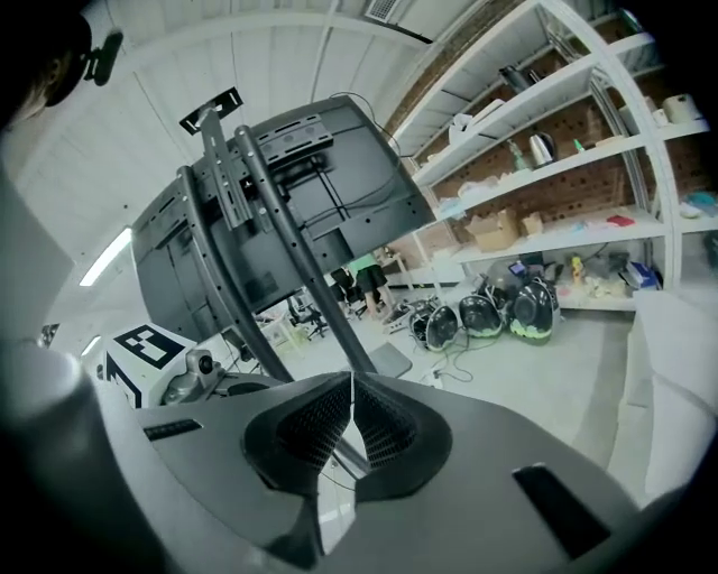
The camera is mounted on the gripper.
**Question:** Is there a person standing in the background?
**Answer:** Yes, partly hidden behind the screen.

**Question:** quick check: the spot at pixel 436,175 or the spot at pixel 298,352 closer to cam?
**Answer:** The spot at pixel 436,175.

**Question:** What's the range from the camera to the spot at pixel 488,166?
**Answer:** 1.20 metres.

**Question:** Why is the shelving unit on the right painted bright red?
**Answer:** It isn't red, it's white.

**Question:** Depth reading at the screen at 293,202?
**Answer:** 0.47 metres.

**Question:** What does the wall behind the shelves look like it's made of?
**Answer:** It looks like brick.

